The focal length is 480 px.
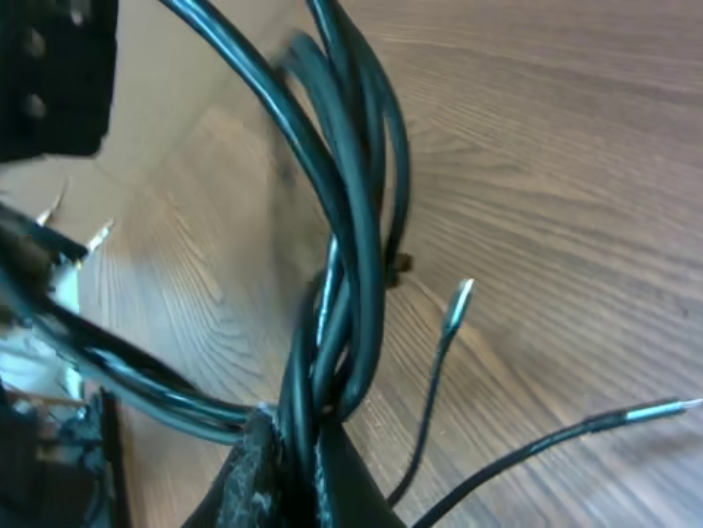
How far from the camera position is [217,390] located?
475 millimetres

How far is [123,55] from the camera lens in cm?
77.5

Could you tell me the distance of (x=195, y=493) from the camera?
1.397ft

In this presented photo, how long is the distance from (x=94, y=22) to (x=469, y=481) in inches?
12.06

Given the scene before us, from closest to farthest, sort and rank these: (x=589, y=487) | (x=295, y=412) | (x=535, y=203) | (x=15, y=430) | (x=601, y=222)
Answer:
(x=295, y=412) < (x=589, y=487) < (x=601, y=222) < (x=535, y=203) < (x=15, y=430)

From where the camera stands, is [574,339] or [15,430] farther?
[15,430]

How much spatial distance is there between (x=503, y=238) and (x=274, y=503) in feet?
1.087

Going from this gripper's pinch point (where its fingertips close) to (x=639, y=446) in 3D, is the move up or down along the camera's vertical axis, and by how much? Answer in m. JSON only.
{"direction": "down", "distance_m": 0.060}

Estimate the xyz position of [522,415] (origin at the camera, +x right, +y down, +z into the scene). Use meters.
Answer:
(0.103, 0.092, 0.299)

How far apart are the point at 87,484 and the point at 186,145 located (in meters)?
0.594

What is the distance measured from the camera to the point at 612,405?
0.274 m

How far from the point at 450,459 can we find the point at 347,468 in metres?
0.267

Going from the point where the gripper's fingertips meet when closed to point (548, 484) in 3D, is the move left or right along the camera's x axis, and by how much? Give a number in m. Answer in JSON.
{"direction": "right", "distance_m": 0.117}

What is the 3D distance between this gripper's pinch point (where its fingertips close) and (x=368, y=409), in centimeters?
28.0

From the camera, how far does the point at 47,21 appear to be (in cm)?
14.0

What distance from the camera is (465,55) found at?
19.52 inches

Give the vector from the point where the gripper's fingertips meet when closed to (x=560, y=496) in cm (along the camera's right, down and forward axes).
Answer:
(12.1, 9.1, 17.3)

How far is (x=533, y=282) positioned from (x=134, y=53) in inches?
30.14

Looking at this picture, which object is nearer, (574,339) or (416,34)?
(574,339)

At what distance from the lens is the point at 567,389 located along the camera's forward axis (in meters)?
0.292

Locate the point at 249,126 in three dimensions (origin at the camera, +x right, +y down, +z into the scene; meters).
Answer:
(-0.158, -0.211, 0.721)

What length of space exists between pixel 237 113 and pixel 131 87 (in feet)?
0.694

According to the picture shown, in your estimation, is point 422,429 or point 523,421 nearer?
point 523,421

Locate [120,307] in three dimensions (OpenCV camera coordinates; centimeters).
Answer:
(-35.2, 6.6, 69.6)

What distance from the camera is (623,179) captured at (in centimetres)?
33.4

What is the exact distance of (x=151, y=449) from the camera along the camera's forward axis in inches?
19.40

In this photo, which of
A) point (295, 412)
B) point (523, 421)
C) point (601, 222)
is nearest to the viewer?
point (295, 412)
